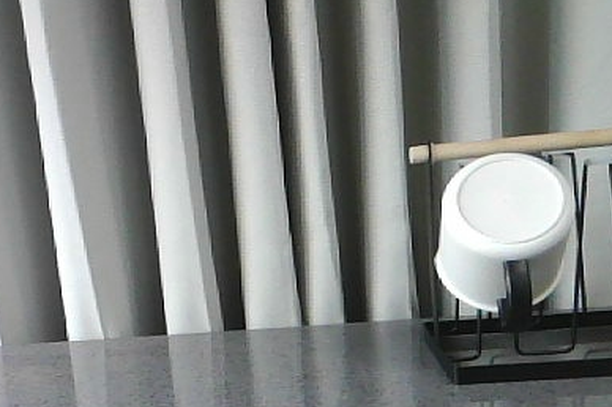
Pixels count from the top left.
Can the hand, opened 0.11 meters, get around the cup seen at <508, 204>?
Yes.
